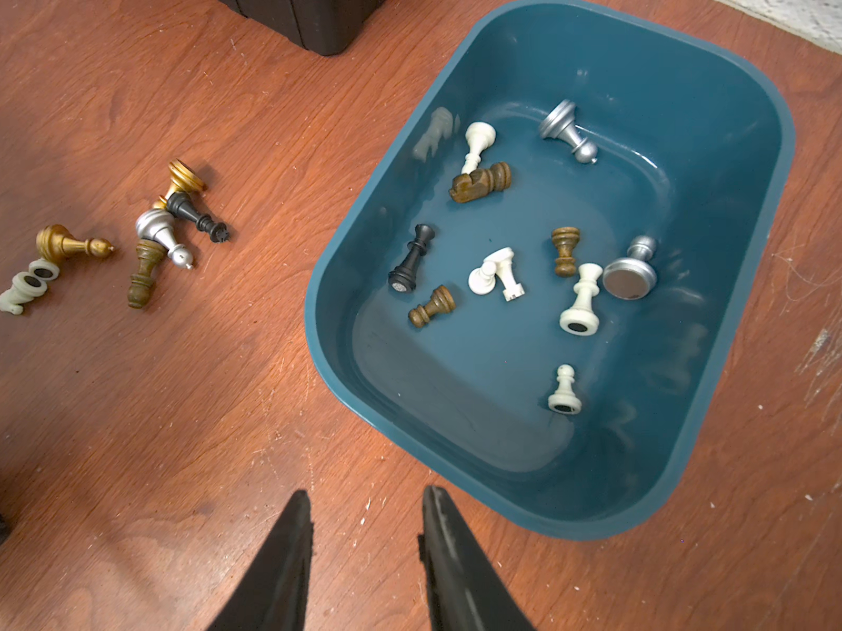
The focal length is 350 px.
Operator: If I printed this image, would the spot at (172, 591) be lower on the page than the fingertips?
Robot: yes
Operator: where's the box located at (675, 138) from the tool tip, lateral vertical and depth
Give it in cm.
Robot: right: 18.0 cm, up: 8.0 cm, forward: 17.4 cm
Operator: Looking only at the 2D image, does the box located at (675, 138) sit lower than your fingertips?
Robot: no
